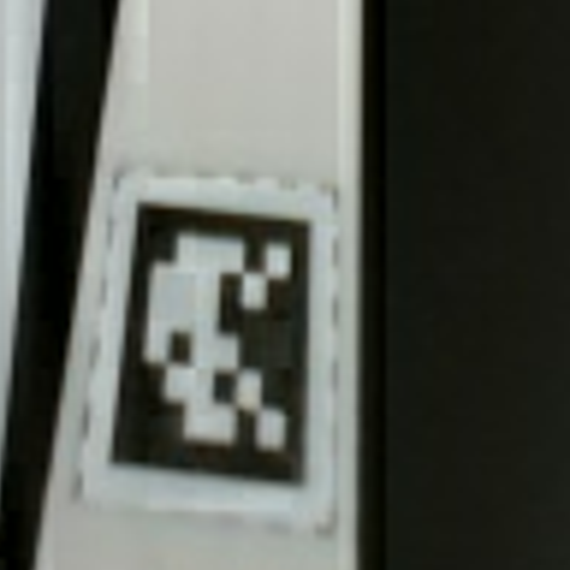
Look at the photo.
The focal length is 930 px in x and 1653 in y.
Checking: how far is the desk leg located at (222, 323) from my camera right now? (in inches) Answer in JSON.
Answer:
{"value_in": 3.9}
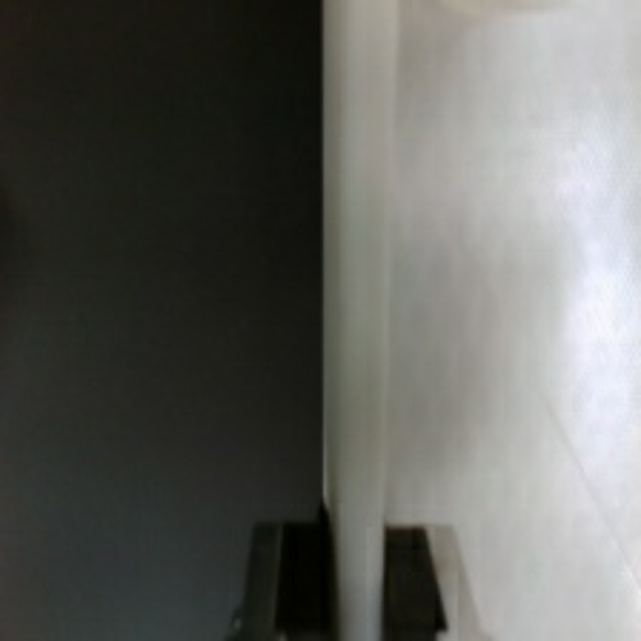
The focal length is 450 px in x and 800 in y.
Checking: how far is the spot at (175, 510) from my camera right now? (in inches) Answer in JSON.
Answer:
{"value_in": 4.9}
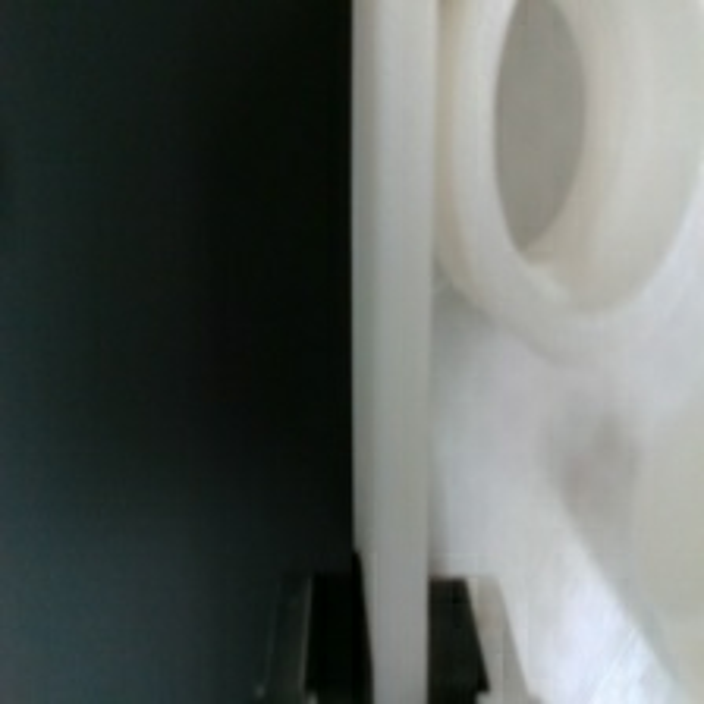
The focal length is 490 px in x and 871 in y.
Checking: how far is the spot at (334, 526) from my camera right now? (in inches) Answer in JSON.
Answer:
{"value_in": 4.3}
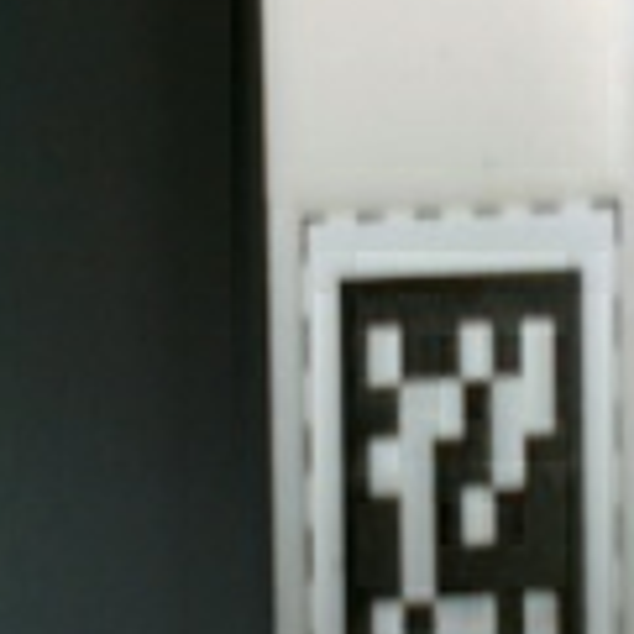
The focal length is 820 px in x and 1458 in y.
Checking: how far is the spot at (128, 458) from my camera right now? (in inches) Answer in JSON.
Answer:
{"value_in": 4.1}
